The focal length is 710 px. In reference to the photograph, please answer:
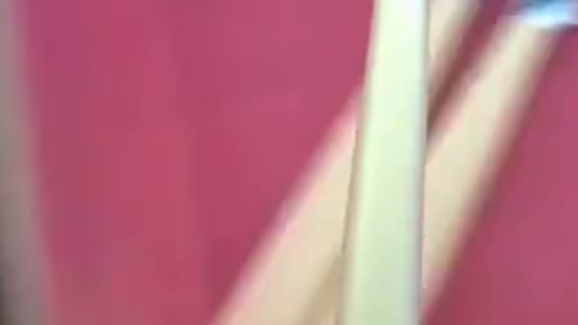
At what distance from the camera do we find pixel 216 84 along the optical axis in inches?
7.39

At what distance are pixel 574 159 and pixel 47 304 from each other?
0.438 ft

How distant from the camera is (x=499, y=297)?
0.538 feet

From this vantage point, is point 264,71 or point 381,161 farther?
point 264,71

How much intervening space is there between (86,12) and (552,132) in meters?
0.124

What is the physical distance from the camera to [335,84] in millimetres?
183

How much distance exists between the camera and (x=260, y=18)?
191 millimetres

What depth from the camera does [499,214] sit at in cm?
16.9

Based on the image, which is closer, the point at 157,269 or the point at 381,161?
the point at 381,161

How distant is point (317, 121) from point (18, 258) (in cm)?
8.3

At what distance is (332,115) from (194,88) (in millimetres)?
37

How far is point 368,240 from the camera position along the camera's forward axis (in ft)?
0.320

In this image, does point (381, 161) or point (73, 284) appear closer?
point (381, 161)

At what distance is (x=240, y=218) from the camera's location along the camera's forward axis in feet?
0.579

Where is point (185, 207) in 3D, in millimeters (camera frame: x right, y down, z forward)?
(-26, 12, 179)

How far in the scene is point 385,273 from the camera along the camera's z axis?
95mm

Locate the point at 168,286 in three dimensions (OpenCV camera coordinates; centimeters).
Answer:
(-3.0, 3.1, 17.3)
